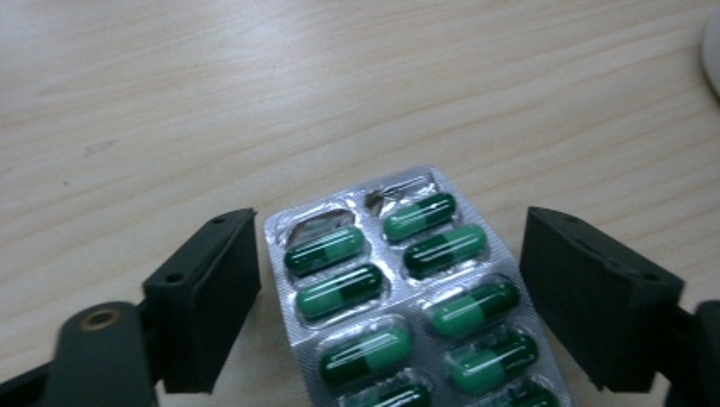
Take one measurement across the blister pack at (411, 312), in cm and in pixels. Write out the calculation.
Real size ≈ 5.4 cm
Edges: (295, 351), (520, 276)
Size in pixels = √((520 - 295)² + (351 - 276)²) = 237 px
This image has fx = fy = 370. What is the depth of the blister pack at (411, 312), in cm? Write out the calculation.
Distance = focal length · real size / size in pixels = 370 · 5.4 / 237 = 8.4 cm
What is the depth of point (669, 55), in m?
0.147
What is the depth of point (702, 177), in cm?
12.1
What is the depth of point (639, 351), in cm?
6.2
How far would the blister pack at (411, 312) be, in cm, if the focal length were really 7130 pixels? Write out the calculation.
Distance = focal length · real size / size in pixels = 7130 · 5.4 / 237 = 162.5 cm
